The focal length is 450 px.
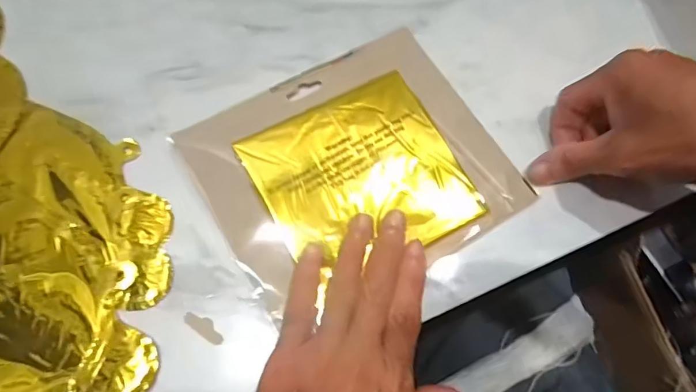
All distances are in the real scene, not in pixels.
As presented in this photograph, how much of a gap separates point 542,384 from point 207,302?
340mm

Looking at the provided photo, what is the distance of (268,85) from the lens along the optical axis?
1.056ft

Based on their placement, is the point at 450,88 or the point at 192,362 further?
the point at 450,88

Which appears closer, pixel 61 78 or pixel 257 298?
pixel 257 298

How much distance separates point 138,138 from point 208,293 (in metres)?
0.120

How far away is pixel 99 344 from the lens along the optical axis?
26.3cm

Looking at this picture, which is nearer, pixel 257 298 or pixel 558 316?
pixel 257 298

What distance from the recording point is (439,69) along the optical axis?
1.109 feet

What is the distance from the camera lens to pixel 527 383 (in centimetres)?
44.0

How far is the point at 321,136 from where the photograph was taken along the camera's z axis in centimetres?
30.6

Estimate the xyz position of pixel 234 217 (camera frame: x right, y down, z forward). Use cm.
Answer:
(-7.4, 1.4, 29.2)

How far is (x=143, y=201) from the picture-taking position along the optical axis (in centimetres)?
29.8

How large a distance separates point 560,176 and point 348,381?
190 millimetres

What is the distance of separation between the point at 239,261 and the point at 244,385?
0.241ft

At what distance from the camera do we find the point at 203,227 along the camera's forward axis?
11.49 inches

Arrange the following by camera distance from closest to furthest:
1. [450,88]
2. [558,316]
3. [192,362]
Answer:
[192,362] < [450,88] < [558,316]

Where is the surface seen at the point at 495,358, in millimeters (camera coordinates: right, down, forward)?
(147, 162, 449)

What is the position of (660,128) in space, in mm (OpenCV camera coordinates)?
(173, -38, 249)

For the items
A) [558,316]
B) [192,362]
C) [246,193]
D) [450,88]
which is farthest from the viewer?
[558,316]

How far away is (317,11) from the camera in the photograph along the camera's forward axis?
1.165ft

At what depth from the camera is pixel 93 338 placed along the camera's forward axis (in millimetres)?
264

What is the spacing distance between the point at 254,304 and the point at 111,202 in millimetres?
118

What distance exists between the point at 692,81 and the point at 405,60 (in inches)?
6.87
